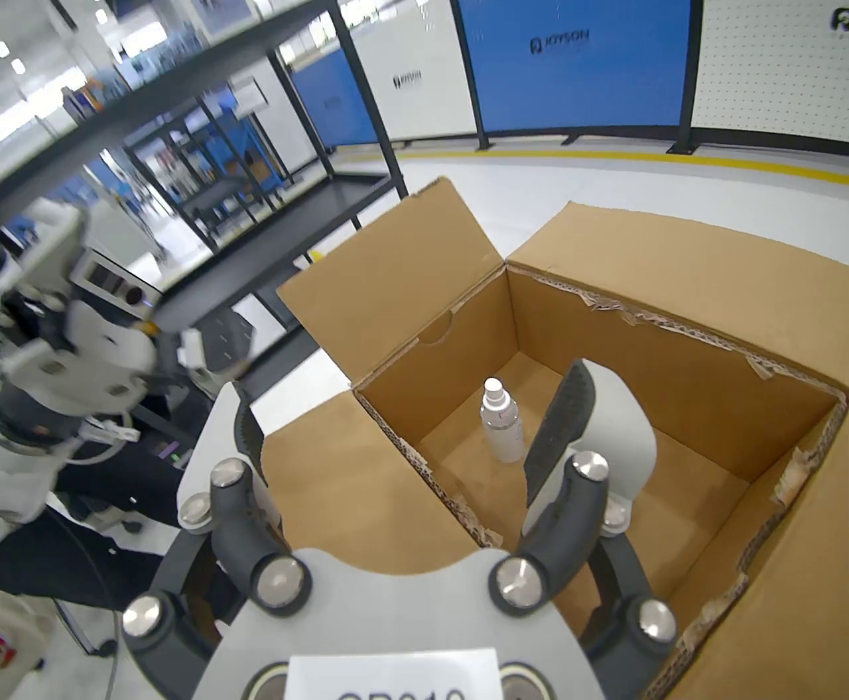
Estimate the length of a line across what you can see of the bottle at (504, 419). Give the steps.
Actual size ~ 3.7 cm
Edge pixels: (482, 424), (519, 416)
Size in the image = sqrt((519 - 482)**2 + (424 - 416)**2) = 38 px
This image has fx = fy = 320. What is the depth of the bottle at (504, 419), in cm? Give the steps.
Distance = focal length * actual size / size in the image = 320 * 3.7 / 38 = 31.2 cm
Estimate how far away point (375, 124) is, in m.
0.689
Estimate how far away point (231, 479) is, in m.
0.075
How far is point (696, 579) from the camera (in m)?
0.228
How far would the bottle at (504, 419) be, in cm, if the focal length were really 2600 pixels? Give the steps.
Distance = focal length * actual size / size in the image = 2600 * 3.7 / 38 = 253.2 cm
